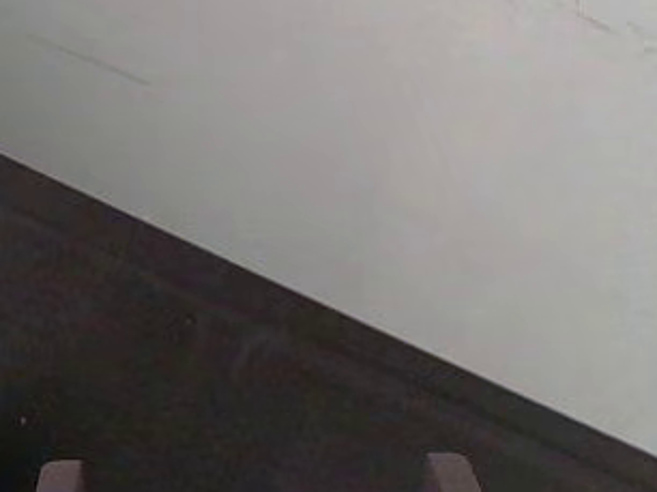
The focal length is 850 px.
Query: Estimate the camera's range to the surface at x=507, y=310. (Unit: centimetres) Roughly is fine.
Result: The surface at x=507, y=310 sits about 76 cm away.
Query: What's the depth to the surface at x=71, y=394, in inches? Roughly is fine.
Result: 12 in from the camera.
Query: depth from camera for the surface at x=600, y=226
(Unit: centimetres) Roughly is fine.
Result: The depth is 71 cm.
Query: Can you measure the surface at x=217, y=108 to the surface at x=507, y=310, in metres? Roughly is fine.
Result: approx 0.30 m
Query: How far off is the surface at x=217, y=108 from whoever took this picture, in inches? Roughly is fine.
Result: 29 in.
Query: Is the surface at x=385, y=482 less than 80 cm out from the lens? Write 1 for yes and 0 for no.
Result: 1
